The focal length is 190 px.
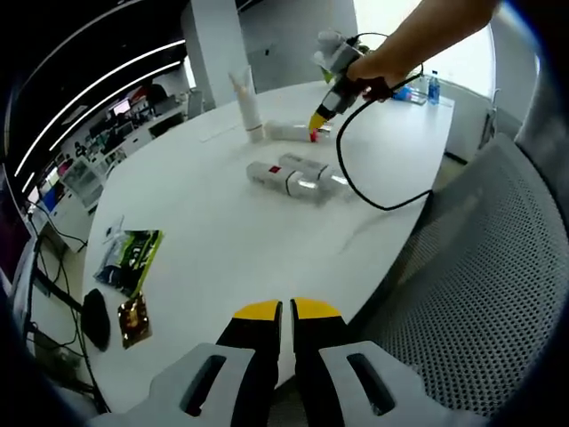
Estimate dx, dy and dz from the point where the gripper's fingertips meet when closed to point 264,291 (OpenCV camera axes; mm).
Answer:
(-19, 22, 41)

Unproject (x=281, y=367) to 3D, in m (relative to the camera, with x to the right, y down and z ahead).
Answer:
(-0.005, 0.122, 0.113)

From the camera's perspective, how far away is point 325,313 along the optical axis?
0.287 ft

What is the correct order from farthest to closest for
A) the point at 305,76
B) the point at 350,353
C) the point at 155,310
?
the point at 305,76, the point at 155,310, the point at 350,353

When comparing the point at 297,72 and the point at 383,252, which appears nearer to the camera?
the point at 383,252

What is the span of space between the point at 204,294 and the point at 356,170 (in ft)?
0.891

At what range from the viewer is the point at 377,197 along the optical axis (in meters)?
0.231

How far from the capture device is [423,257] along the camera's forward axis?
155 mm

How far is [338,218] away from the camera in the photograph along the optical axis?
0.215m

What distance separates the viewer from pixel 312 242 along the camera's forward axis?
0.648ft

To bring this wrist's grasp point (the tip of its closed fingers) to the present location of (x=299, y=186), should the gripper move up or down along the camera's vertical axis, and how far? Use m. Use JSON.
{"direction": "up", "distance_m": 0.085}

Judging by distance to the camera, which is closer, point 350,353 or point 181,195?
point 350,353

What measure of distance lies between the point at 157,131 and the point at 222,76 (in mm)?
1251

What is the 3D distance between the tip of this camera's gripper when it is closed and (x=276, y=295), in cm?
4.5

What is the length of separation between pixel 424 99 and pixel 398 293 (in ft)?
3.716

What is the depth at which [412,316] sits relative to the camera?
11.7 cm

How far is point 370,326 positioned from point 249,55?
12.929ft

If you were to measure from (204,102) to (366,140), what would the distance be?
300.7cm

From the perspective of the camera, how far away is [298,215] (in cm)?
22.7

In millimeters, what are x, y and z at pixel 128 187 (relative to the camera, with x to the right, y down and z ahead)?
(-473, -80, 408)

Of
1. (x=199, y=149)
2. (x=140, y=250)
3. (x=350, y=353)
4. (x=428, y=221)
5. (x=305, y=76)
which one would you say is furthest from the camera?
(x=305, y=76)

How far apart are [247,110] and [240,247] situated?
0.307 m

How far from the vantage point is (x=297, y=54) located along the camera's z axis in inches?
82.45

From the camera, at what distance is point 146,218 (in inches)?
10.96

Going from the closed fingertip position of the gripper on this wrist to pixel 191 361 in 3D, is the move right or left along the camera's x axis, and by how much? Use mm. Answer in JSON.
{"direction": "left", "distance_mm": 33}

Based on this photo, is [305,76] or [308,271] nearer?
[308,271]

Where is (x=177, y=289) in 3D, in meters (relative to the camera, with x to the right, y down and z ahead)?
(-0.124, 0.085, 0.174)
